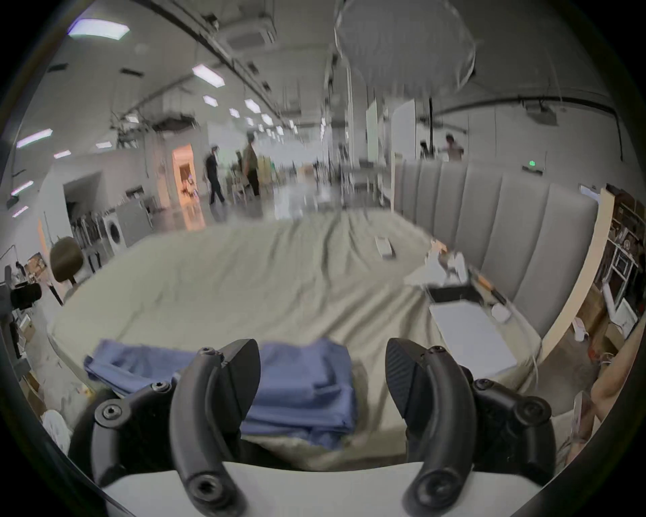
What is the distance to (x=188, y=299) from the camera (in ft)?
1.556

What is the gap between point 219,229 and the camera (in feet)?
3.469

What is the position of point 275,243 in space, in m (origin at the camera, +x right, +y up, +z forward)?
(-0.206, 0.066, 0.809)

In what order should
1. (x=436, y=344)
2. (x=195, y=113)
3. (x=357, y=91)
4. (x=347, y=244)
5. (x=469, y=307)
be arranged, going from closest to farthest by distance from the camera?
(x=436, y=344) → (x=469, y=307) → (x=347, y=244) → (x=357, y=91) → (x=195, y=113)

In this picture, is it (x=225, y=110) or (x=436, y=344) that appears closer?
(x=436, y=344)

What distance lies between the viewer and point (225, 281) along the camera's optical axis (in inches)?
22.05

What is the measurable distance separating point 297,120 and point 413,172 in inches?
289.33

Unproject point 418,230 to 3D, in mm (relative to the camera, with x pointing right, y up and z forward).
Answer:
(463, 136, 847)

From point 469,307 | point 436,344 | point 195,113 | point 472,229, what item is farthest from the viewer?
point 195,113

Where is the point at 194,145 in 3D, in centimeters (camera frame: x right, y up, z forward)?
(-483.8, 424.6, 528.3)

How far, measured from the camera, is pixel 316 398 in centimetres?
21.7

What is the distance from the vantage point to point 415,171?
83.6 cm

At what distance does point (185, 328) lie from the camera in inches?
14.79

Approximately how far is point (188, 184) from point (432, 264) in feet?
26.607

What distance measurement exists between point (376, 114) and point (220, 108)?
621.4cm

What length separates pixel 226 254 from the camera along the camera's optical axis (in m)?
0.735

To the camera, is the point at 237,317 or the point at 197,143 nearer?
the point at 237,317

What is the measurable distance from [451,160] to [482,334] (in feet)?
2.115

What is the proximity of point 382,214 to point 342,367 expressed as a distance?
102.9 cm

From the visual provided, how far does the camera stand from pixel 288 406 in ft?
0.688

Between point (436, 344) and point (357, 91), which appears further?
point (357, 91)

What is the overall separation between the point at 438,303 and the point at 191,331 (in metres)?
0.613

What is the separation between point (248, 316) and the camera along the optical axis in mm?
428
